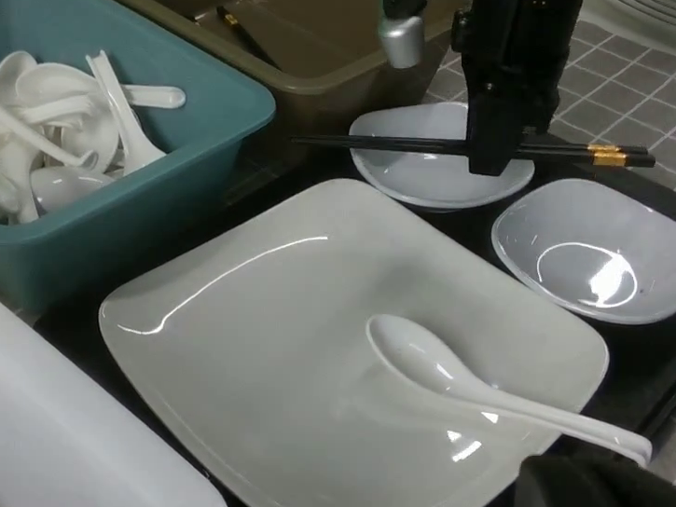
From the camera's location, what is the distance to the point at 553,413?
18.17 inches

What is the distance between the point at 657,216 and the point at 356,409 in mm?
270

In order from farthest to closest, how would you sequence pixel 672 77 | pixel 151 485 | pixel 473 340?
1. pixel 672 77
2. pixel 473 340
3. pixel 151 485

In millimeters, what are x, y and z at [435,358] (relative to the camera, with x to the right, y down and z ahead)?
(57, 61, 493)

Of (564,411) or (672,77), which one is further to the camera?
(672,77)

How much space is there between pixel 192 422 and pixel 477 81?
26.6 cm

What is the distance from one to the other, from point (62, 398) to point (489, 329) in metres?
0.309

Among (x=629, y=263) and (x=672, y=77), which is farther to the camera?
(x=672, y=77)

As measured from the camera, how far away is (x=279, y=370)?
495 mm

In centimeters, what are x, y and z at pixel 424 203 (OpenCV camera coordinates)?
(6.2, -3.5, 61.1)

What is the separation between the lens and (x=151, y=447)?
0.282 metres

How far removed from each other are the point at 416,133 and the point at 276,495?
0.350m

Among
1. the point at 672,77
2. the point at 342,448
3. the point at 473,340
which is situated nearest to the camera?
the point at 342,448

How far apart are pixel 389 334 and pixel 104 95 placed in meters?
0.288

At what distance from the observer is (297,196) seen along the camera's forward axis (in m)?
0.591

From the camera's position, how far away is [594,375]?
49.1 cm

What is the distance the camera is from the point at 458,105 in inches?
26.99

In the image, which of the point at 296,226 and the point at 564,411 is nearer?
the point at 564,411

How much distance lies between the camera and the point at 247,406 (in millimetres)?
472

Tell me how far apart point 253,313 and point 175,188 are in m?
0.092

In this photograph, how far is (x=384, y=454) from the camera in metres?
0.457

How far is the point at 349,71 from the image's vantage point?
0.604 metres

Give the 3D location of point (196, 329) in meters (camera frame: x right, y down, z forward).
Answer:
(-0.087, 0.046, 0.508)
